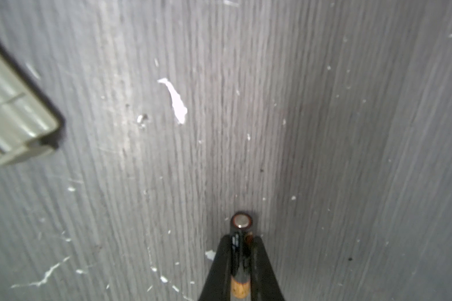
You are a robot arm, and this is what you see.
the depth at the battery @ (241, 221)? Report lengths in meters. Answer in JSON.
Answer:
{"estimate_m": 0.09}
